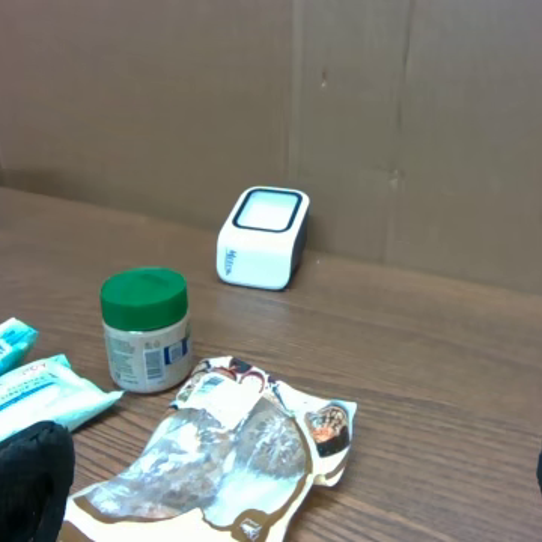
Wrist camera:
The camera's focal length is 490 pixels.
How far is the fingertip position from the packet at (36,393) in m?
Answer: about 0.319 m
